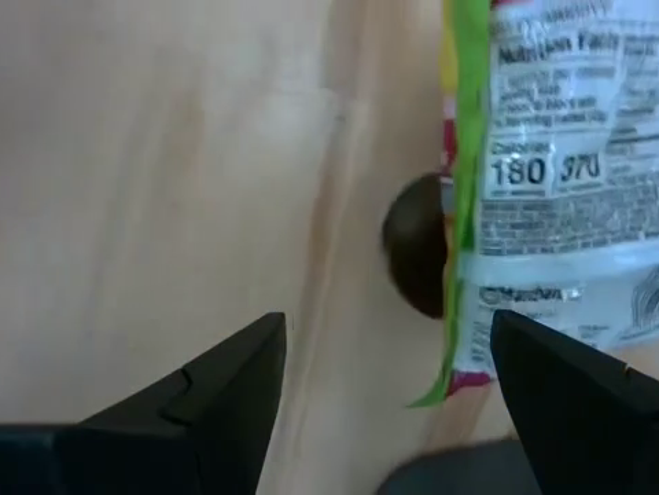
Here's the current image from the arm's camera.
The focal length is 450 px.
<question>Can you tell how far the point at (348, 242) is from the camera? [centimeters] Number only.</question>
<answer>13.5</answer>
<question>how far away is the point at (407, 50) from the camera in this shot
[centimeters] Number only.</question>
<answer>12.4</answer>
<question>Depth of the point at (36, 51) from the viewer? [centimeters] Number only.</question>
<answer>10.0</answer>
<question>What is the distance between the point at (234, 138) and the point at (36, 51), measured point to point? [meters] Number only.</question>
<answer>0.045</answer>
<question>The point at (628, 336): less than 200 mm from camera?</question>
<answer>Yep</answer>
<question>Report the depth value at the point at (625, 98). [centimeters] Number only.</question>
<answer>9.4</answer>
